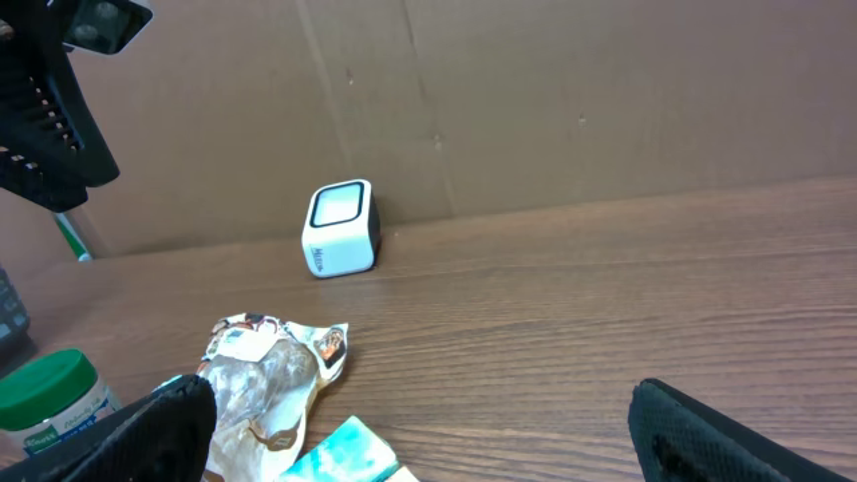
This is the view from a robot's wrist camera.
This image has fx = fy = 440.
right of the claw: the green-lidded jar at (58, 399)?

No.

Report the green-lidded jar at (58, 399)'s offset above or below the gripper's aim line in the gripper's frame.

Move the gripper 177 mm down.

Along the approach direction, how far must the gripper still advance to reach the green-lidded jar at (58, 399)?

Around 174 mm forward.

